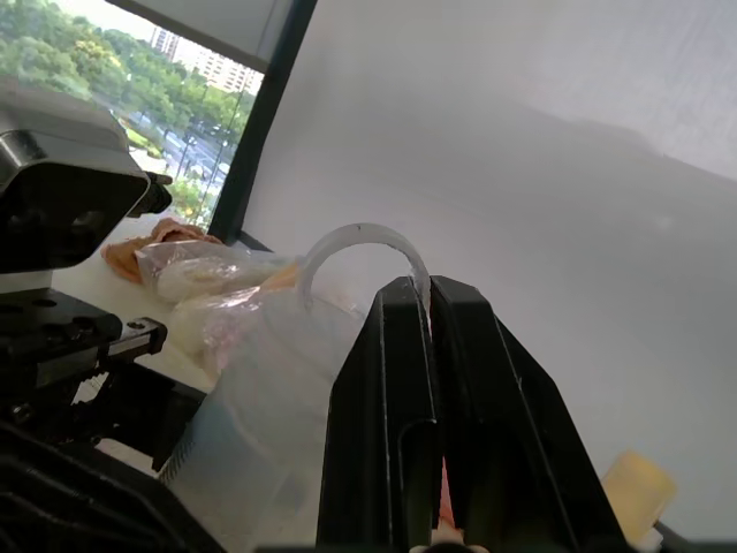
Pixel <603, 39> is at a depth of 61.9 cm.
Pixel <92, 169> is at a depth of 11.4 cm.
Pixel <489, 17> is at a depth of 70.2 cm.
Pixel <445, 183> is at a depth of 73.8 cm.
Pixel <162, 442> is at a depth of 14.9 cm.
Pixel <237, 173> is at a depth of 95.5 cm.
